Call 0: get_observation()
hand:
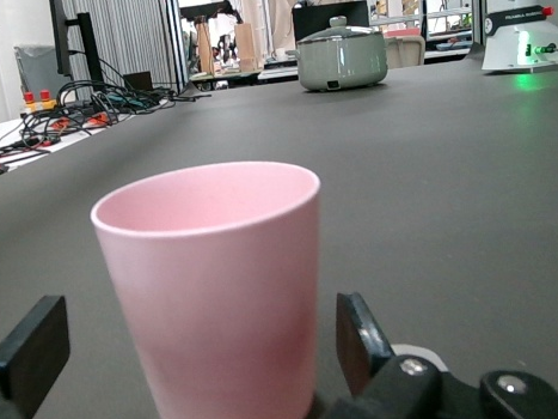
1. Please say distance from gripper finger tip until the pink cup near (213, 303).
Roughly 0.043 m.
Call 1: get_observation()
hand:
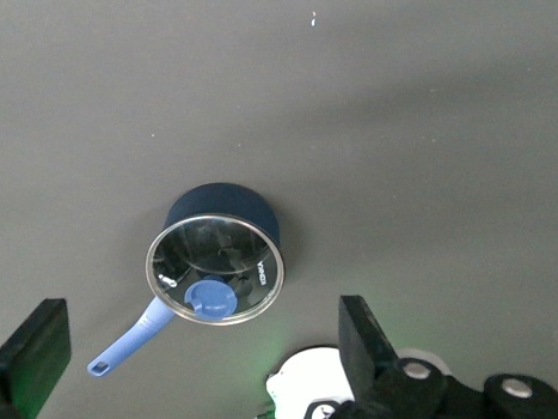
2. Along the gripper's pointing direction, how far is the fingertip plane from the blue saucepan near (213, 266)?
0.416 m or so.
